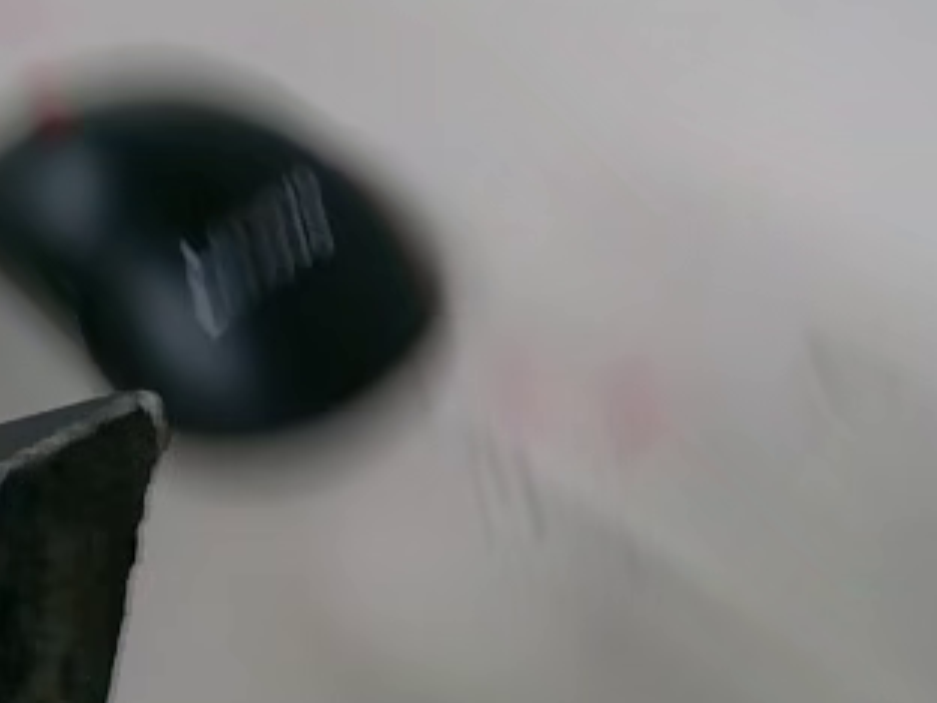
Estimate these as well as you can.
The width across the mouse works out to 5.3 centimeters.
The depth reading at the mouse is 19.1 centimeters.
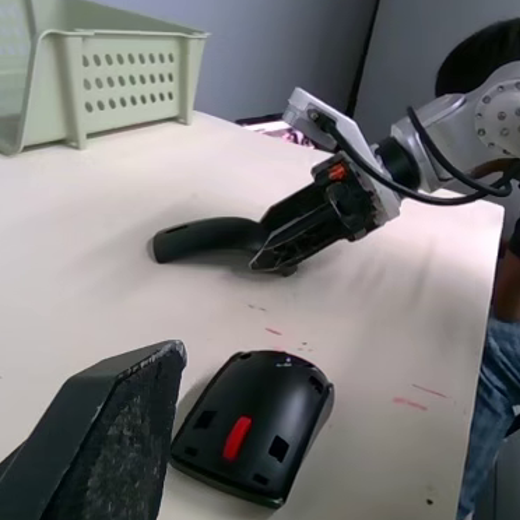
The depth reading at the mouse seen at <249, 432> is 23.6 centimeters.
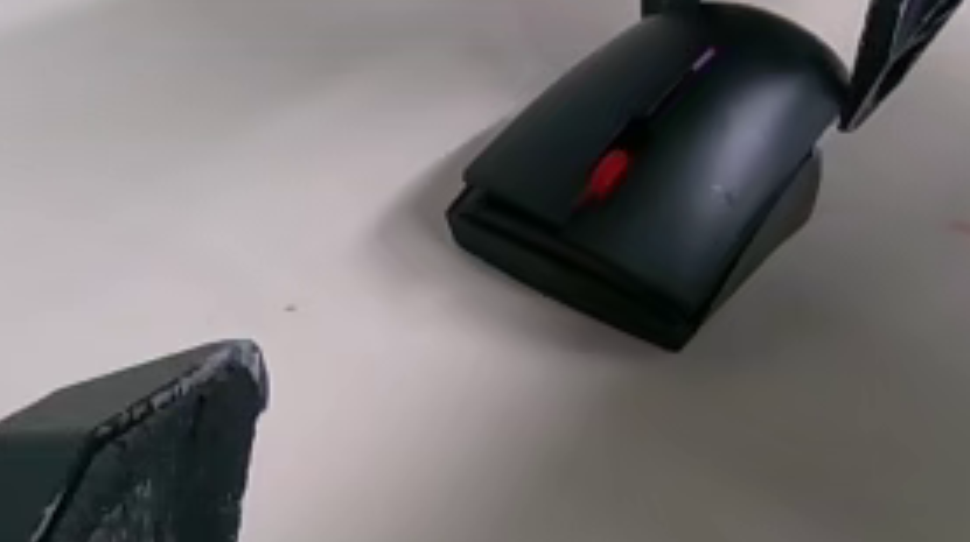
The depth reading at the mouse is 27.4 centimeters.
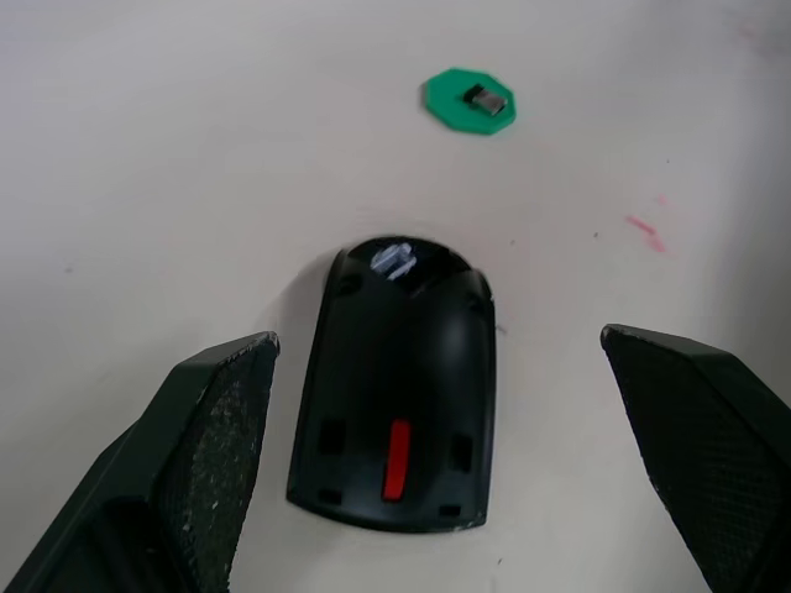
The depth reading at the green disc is 24.0 centimeters.
